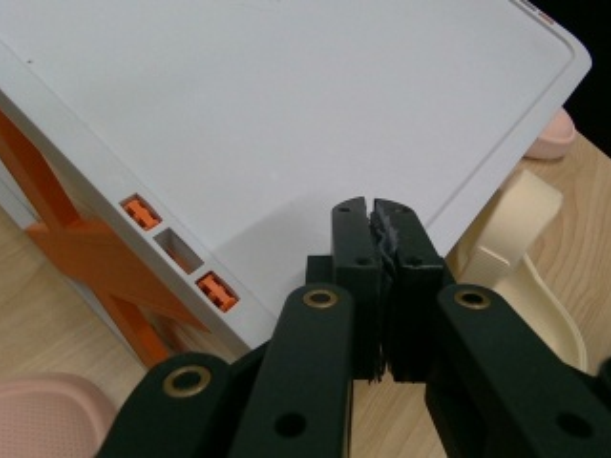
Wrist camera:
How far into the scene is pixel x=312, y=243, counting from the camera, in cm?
about 11.2 centimeters
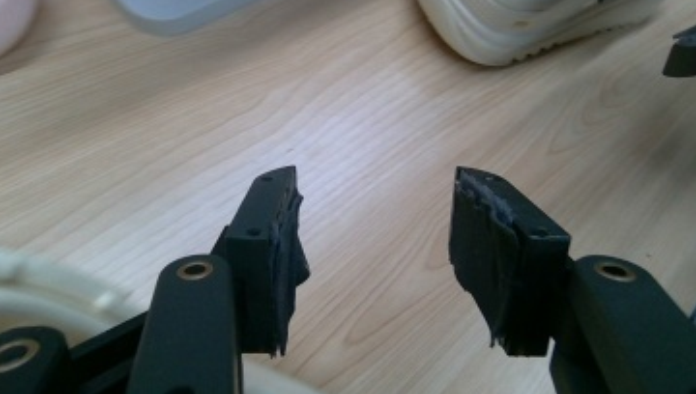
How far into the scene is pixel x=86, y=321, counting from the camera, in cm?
about 8.5 centimeters
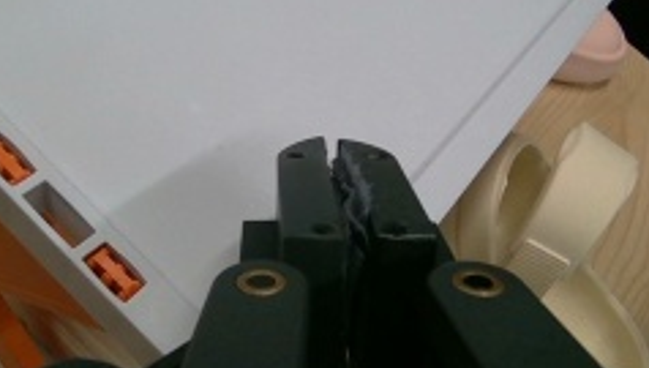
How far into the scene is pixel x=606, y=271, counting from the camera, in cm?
about 38.1 centimeters
